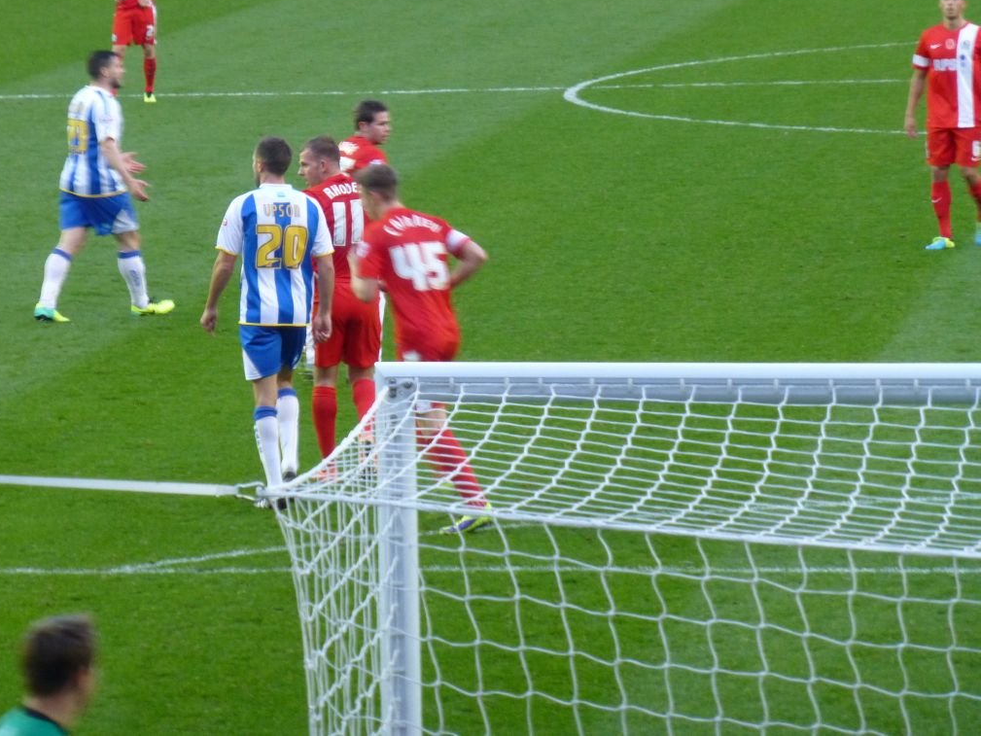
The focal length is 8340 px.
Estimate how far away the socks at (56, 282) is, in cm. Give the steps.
Endpoints: (62, 250), (43, 307)
True size ≈ 38.4 cm
Apparent size = sqrt((62 - 43)^2 + (307 - 250)^2) = 60 px
Distance from the camera = focal length * true size / apparent size = 8340 * 38.4 / 60 = 5337.6 cm
